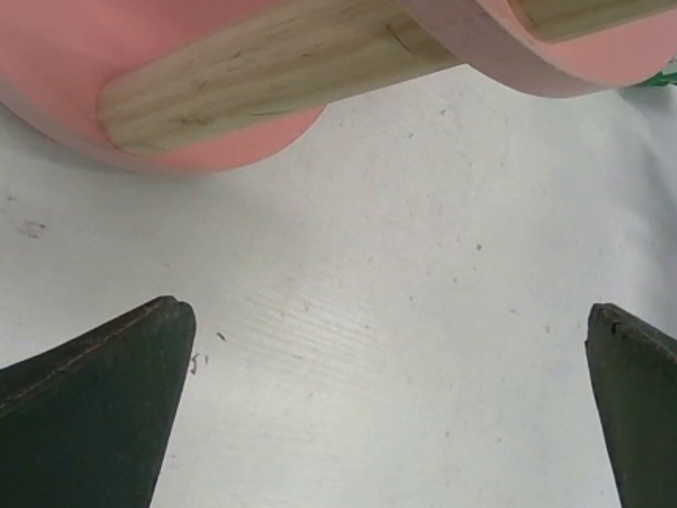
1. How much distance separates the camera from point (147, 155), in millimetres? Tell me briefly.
The distance between the lens and point (147, 155) is 248 millimetres.
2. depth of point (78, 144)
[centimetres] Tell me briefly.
The range from the camera to point (78, 144) is 24.2 centimetres.
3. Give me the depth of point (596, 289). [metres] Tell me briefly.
The estimated depth of point (596, 289) from the camera is 0.511 metres.
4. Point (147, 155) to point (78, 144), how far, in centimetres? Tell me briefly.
A straight line from point (147, 155) to point (78, 144) would be 2.3 centimetres long.
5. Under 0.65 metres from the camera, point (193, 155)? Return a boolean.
True
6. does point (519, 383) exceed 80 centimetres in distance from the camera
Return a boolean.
False
